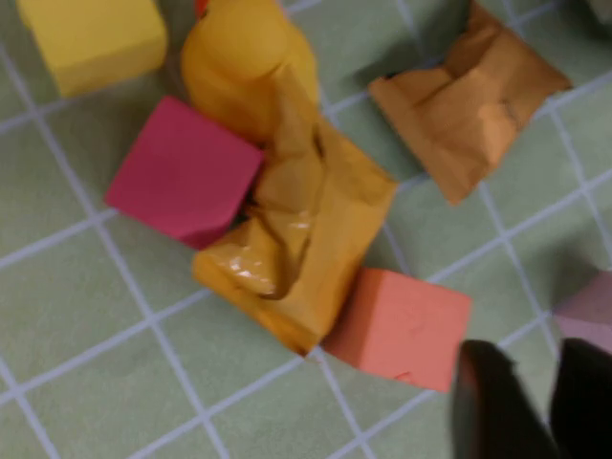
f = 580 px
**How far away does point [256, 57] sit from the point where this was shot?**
About 18.6 cm.

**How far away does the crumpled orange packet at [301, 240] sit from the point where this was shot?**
About 18.0 cm.

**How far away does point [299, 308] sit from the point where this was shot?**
About 18.4 cm.

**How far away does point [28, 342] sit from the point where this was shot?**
About 19.7 cm.

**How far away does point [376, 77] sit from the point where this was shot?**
About 23.8 cm.

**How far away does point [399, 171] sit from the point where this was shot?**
About 24.1 cm.

